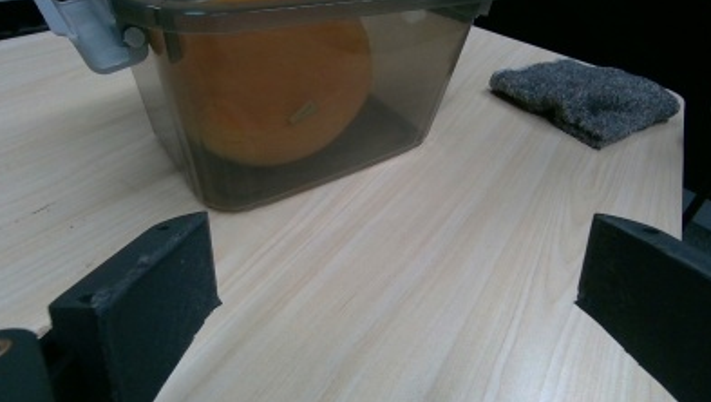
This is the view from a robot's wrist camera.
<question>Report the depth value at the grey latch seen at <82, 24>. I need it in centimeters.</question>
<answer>Estimated at 18.3 centimeters.</answer>
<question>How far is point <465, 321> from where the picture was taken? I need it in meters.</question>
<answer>Maybe 0.211 meters.</answer>
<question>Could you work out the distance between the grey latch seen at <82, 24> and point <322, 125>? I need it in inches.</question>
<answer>That's roughly 5.0 inches.</answer>
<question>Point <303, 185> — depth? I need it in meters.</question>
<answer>Its depth is about 0.268 meters.</answer>
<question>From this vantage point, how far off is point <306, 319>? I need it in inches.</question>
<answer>That's 7.9 inches.</answer>
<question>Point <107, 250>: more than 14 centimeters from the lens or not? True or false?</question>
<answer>true</answer>
